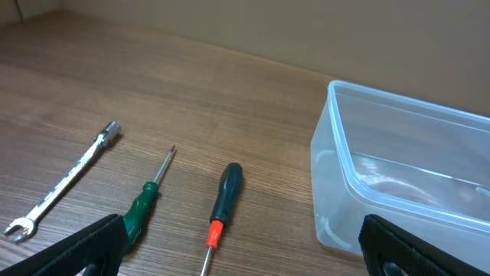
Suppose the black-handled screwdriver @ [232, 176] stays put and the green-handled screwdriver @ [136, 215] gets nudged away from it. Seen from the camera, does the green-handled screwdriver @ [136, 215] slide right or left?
left
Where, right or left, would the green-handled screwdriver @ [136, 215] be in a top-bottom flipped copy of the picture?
left
